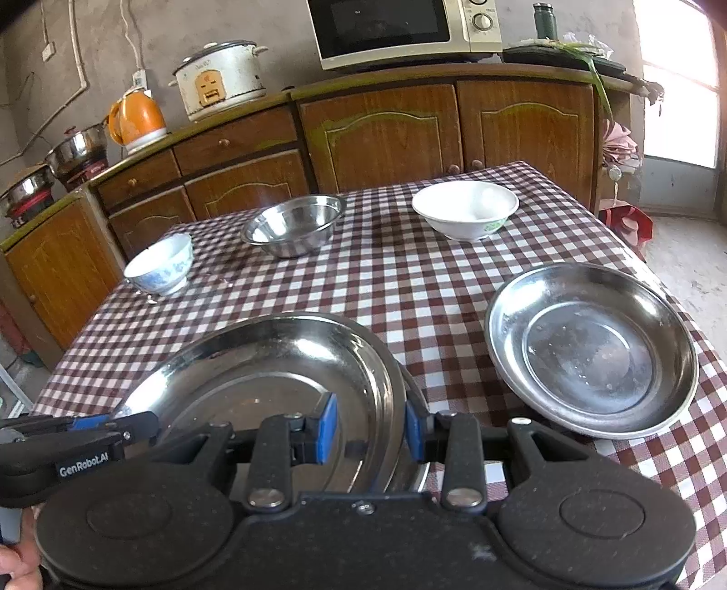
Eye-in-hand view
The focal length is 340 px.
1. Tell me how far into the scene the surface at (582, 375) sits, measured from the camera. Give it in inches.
9.5
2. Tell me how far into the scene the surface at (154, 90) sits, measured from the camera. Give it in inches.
39.2
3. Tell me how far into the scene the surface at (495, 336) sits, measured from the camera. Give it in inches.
10.5
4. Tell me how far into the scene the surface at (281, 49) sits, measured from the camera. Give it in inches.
36.5
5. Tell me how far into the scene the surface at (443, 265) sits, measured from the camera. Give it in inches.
16.1
